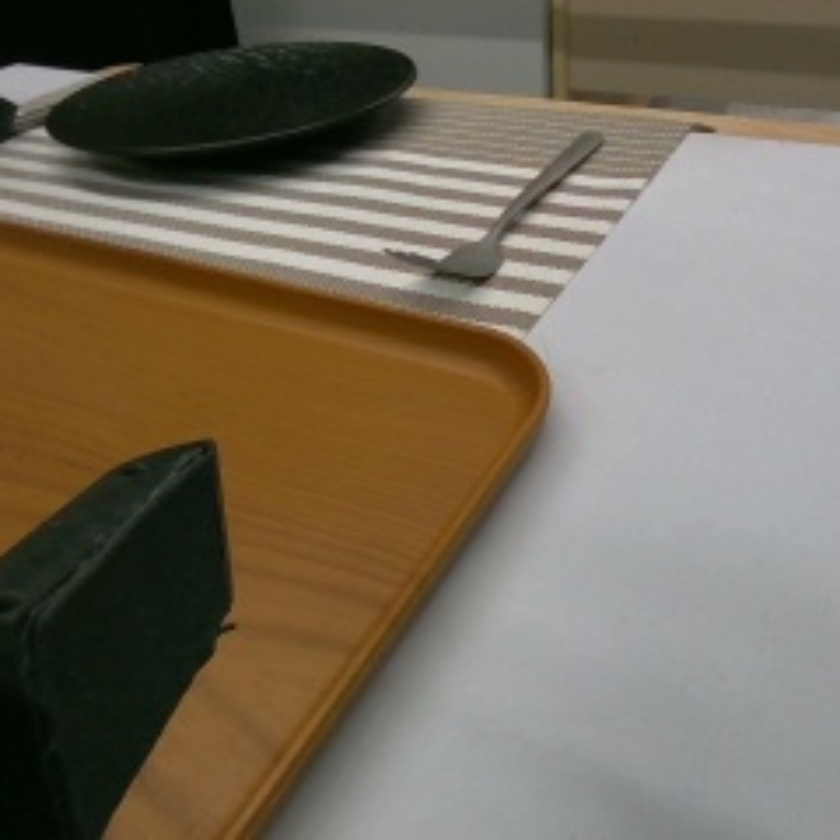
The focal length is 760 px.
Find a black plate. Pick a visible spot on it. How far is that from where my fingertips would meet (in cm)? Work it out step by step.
Where the fingertips would meet: pixel (551, 463), depth ~ 11.2 cm
Black plate: pixel (229, 99), depth ~ 46.7 cm
Forward = object depth - fingertip depth = 46.7 - 11.2 = 35.5 cm
Right of the fingertips ~ -17.0 cm
Down from the fingertips ~ -20.3 cm
Straight-line distance = sqrt(forward**2 + right**2 + down**2) = sqrt(35.5**2 + (-17.0)**2 + (-20.3)**2) = 44.3 cm
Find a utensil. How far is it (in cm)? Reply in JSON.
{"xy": [474, 260], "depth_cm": 29.8}
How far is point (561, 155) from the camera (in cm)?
37.5
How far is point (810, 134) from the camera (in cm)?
41.5
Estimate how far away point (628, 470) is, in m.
0.202
